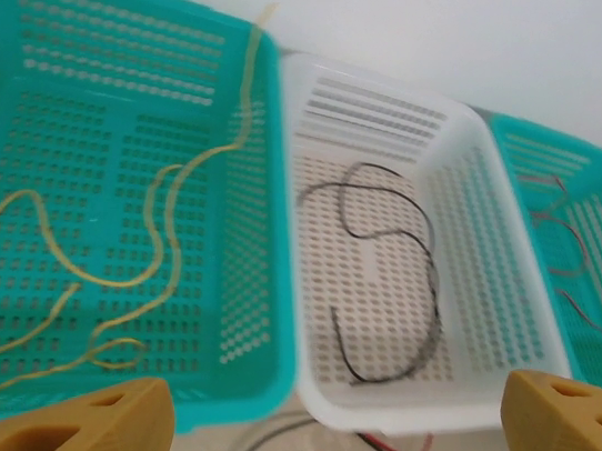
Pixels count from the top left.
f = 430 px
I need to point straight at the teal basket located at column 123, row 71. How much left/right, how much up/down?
left: 20.3 centimetres, up: 3.1 centimetres

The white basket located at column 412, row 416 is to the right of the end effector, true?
yes

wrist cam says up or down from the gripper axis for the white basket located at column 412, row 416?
down

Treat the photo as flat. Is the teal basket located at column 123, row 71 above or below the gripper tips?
above

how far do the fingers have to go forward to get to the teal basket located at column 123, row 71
roughly 37.3 centimetres

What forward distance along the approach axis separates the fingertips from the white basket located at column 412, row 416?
roughly 14.4 centimetres

